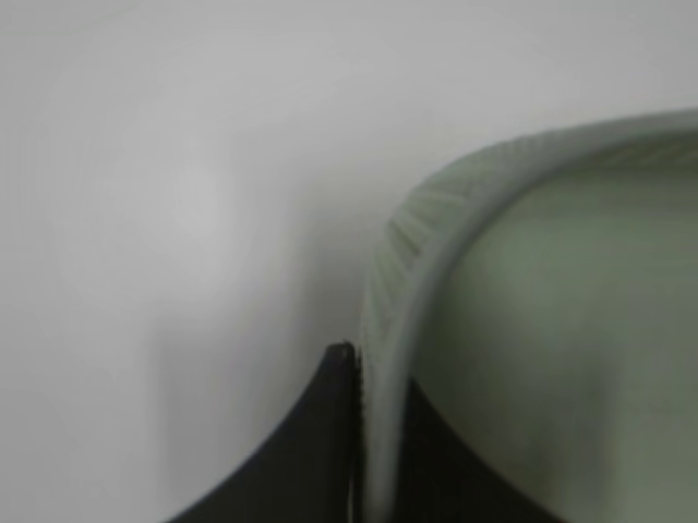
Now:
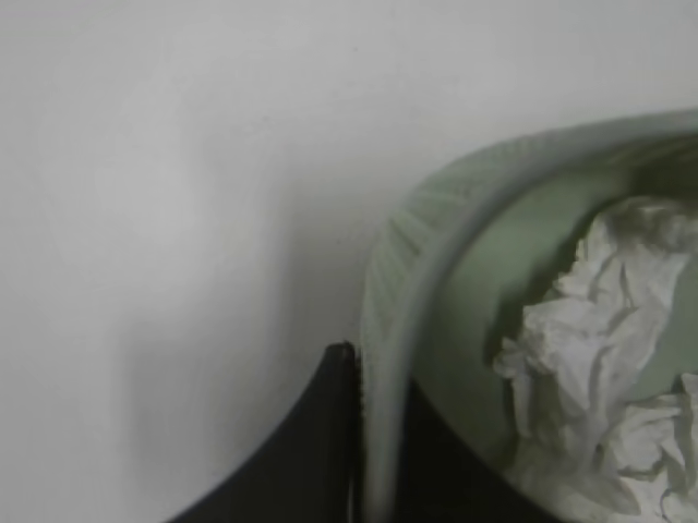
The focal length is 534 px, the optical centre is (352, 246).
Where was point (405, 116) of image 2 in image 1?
[432, 121]
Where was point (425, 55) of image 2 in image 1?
[449, 65]
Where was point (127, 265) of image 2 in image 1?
[185, 264]
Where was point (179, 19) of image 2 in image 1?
[228, 43]
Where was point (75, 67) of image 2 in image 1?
[138, 89]
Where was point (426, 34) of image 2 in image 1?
[449, 46]
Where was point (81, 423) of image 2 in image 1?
[146, 411]
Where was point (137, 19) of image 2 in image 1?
[192, 45]
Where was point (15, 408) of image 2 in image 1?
[87, 398]
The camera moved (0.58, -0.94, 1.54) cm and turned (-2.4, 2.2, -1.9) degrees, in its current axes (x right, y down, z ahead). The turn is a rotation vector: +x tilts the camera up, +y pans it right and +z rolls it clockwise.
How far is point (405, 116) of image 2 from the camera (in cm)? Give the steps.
Same point in image 1: (432, 121)
Lens distortion: small
Corrected for the turn = (432, 121) rotated by (2.4, -2.2, 1.9) degrees = (416, 100)
Parallax in y = 100 - 116 = -16 px
Pixels from centre = 100 - 246 = -146 px
Depth = (focal length × move down - pixels from centre × move ahead) / parallax = (534 × (-0.94) - (-146) × 1.54) / (-16) = (-501.96 - (-224.84)) / (-16) = -277.12 / (-16) = 17.3 cm
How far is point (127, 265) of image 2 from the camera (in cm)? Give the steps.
Same point in image 1: (185, 264)
Lens distortion: small
Corrected for the turn = (185, 264) rotated by (2.4, -2.2, 1.9) degrees = (162, 236)
Parallax in x = 162 - 127 = 35 px
Pixels from centre = 162 - 352 = -190 px
Depth = (focal length × move right - pixels from centre × move ahead) / parallax = (534 × 0.58 - (-190) × 1.54) / 35 = (309.72 - (-292.6)) / 35 = 602.32 / 35 = 17.2 cm
